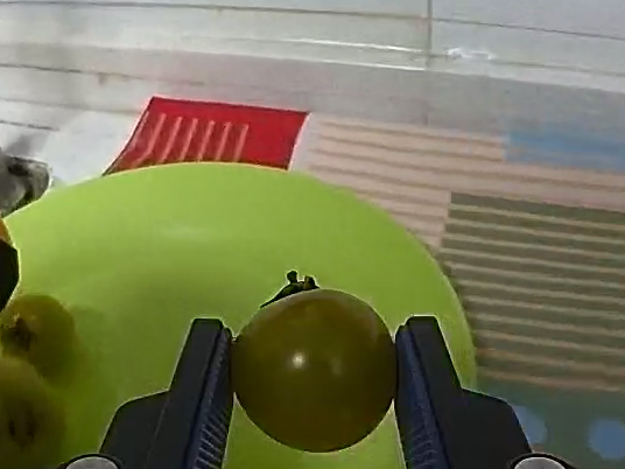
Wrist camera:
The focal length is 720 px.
In a depth image where larger numbers mean farther from the camera, which would have the smaller value, the dark green tomato at x=311, y=365 or the dark green fruit at x=33, y=329?
Answer:
The dark green tomato.
From the camera's view, would pushing the dark green tomato at x=311, y=365 on its left side make it slide toward the dark green fruit at x=33, y=329?
Answer:
No.
Suppose this picture is shown in a mirrored, selfie-style preview. Does the dark green tomato at x=311, y=365 appear on the right or left side of the dark green fruit at x=33, y=329?
Answer:
Left.
